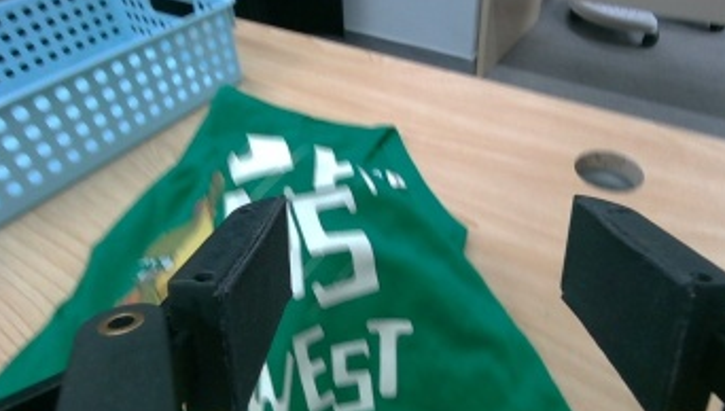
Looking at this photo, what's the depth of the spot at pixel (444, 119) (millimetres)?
402 mm.
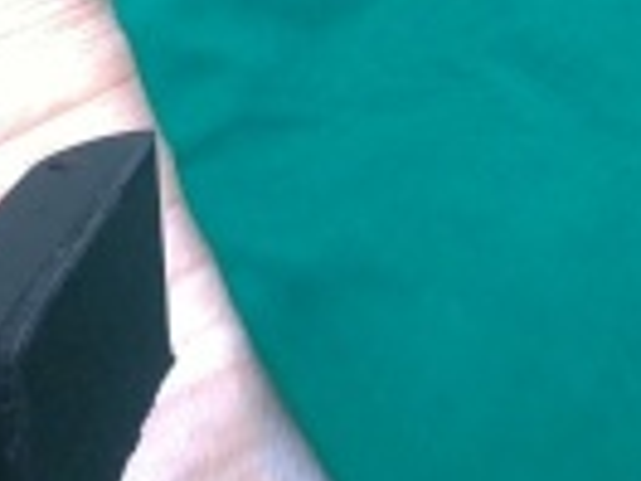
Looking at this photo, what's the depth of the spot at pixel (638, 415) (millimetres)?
102 mm.
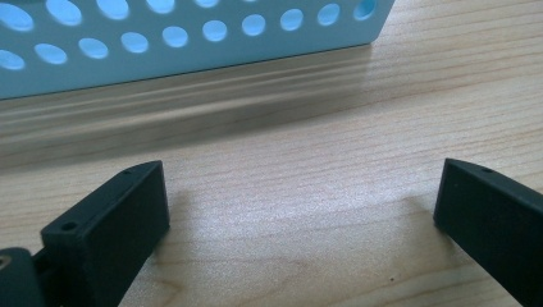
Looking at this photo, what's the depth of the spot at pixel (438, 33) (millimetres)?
139 mm.
